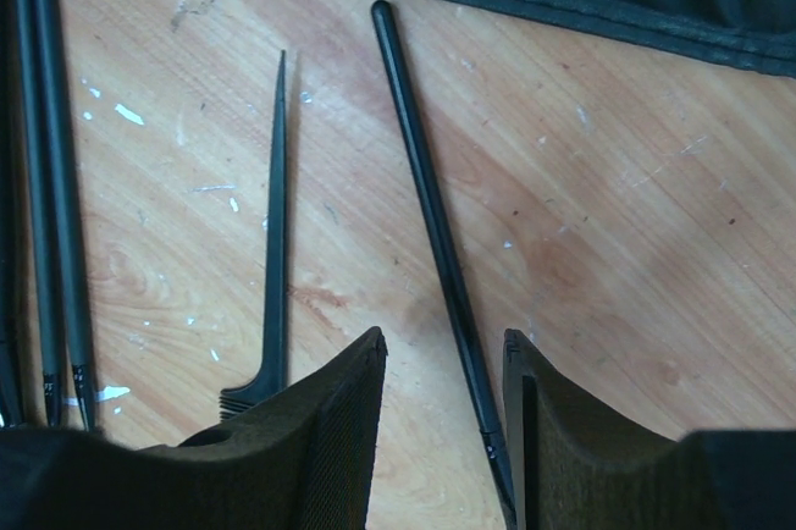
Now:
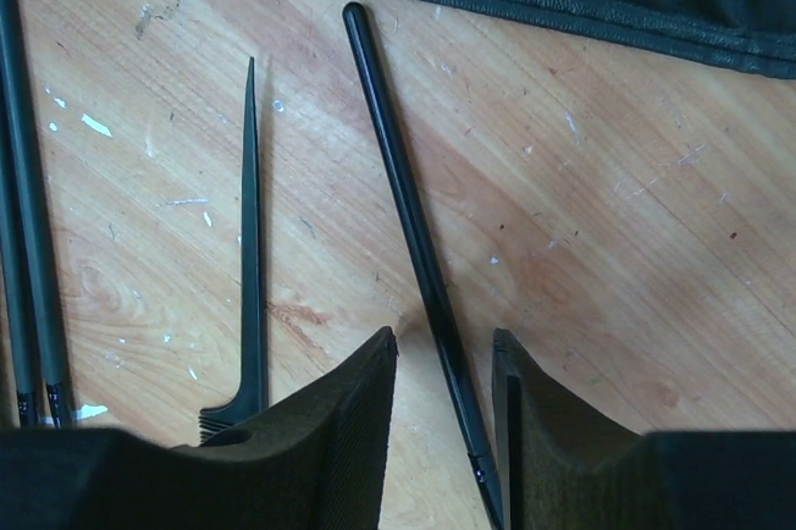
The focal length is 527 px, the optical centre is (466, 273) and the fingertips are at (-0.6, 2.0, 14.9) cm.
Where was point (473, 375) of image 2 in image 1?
[485, 355]
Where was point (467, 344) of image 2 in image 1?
[481, 325]
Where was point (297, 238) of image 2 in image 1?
[320, 223]
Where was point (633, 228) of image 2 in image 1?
[638, 215]
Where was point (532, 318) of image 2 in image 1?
[543, 300]
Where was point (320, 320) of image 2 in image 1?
[340, 302]
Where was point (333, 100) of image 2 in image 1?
[359, 92]
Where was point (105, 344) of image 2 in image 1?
[130, 327]
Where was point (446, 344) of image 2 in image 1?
[461, 325]
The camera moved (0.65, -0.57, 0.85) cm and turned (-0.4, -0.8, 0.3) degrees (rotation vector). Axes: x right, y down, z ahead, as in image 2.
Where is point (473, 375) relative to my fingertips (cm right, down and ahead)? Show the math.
Same point in image 1: (485, 355)
Lens distortion: small
Corrected for the turn = (485, 355) rotated by (0.4, 0.8, -0.3) degrees = (493, 351)
Parallax in y = 351 - 375 = -24 px
Pixels from centre = 351 - 273 = 78 px
Depth = (focal length * move down - pixels from centre * move ahead) / parallax = (527 * (-0.57) - 78 * 0.85) / (-24) = (-300.39 - 66.3) / (-24) = -366.69 / (-24) = 15.3 cm
Right of the camera = (x - centre x) * depth / focal length = (473 - 466) * 15.3 / 527 = 0.2 cm
Down from the camera = (y - centre y) * depth / focal length = (375 - 273) * 15.3 / 527 = 3.0 cm
From the fingertips = (right, down, depth) - fingertips = (0.2, 3.0, 15.3) - (-0.6, 2.0, 14.9) = (0.8, 1.0, 0.4) cm
Between the fingers? yes
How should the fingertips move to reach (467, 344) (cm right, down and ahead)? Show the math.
Same point in image 1: (481, 325)
Lens distortion: small
Corrected for the turn = (481, 325) rotated by (0.4, 0.8, -0.3) degrees = (489, 321)
Parallax in y = 321 - 344 = -23 px
Pixels from centre = 321 - 273 = 48 px
Depth = (focal length * move down - pixels from centre * move ahead) / parallax = (527 * (-0.57) - 48 * 0.85) / (-23) = (-300.39 - 40.8) / (-23) = -341.19 / (-23) = 14.8 cm
Right of the camera = (x - centre x) * depth / focal length = (467 - 466) * 14.8 / 527 = 0.0 cm
Down from the camera = (y - centre y) * depth / focal length = (344 - 273) * 14.8 / 527 = 2.0 cm
From the fingertips = (right, down, depth) - fingertips = (0.0, 2.0, 14.8) - (-0.6, 2.0, 14.9) = (0.6, 0.0, -0.1) cm
Between the fingers? yes
